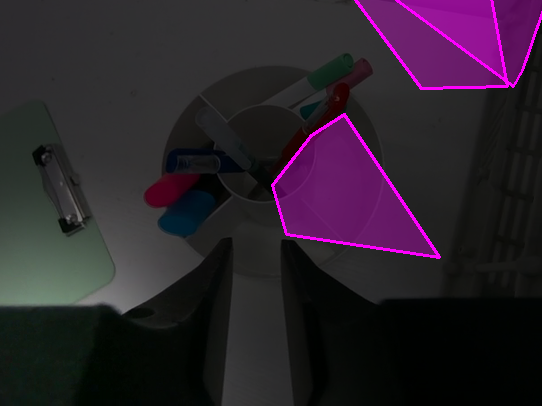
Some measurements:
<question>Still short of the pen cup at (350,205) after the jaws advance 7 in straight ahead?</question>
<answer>no</answer>
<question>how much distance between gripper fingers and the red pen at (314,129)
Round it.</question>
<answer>around 3 in</answer>
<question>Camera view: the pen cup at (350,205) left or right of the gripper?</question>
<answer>right</answer>
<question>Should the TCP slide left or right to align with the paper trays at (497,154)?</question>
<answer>right</answer>
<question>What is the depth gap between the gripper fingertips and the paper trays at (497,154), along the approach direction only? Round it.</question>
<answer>around 5 in</answer>
